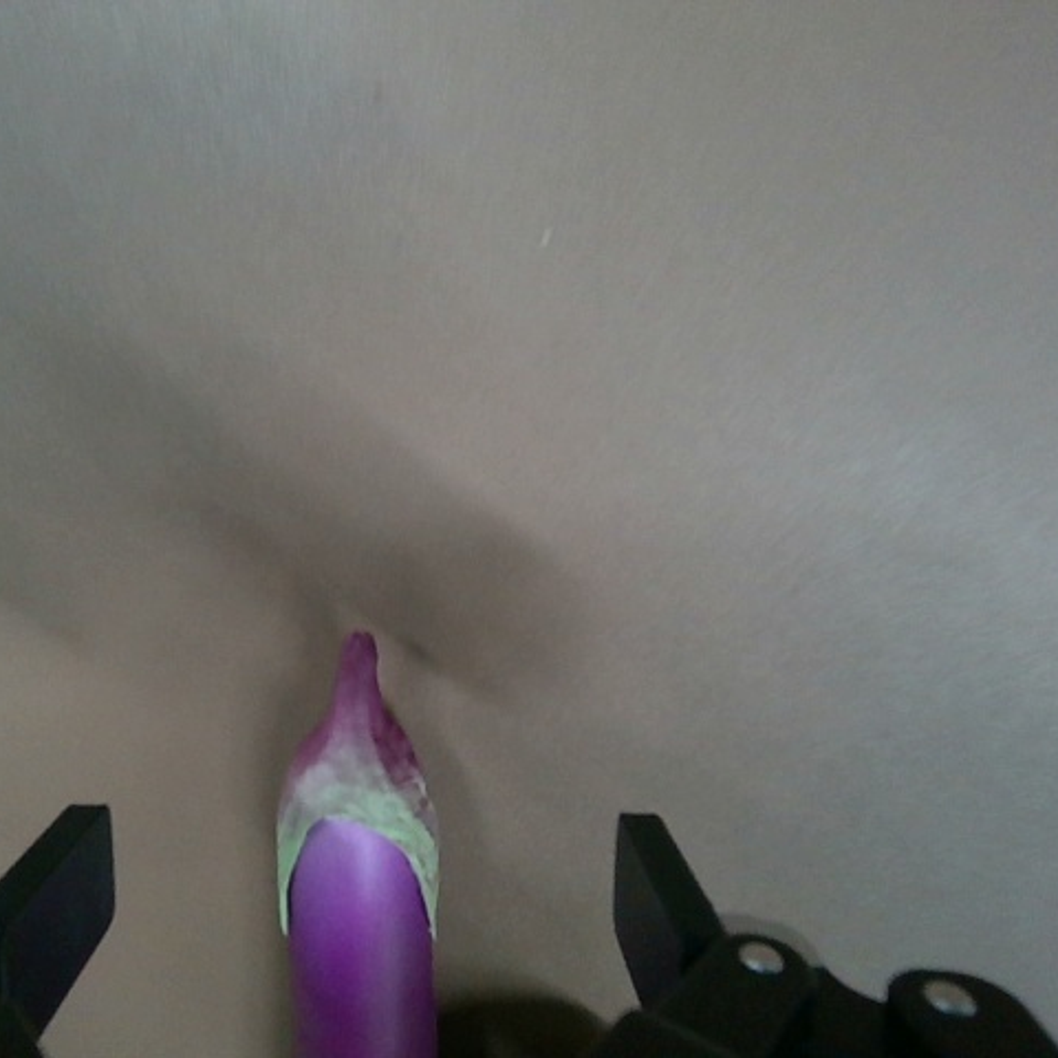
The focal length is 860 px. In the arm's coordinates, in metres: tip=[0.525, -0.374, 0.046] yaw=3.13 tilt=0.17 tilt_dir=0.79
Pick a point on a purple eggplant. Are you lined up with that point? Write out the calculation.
Purple eggplant: at (360, 904)
Going straight down, the gripper lands at: (381, 809)
Offset right in the image ≈ -0.005 m
Offset up in the image ≈ -0.020 m
Image right, in the arm's axes = (cos(yaw), sin(yaw)) = (cos(3.13), sin(3.13)) = (-1.000, 0.012)
Image up, in the arm's axes = (-sin(yaw), cos(yaw)) = (-0.012, -1.000)
Move = offset right × image right + offset up × image up = -0.005 × (-1.000, 0.012) + (-0.020) × (-0.012, -1.000) = (0.005, 0.020) m
Target = tip + move = (0.525, -0.374) + (0.005, 0.020) = (0.530, -0.354) m
Distance to move = √(0.005² + 0.020²) = 0.021 m
Lined up (within 0.02 m)? 0.021 ≥ 0.02, so no
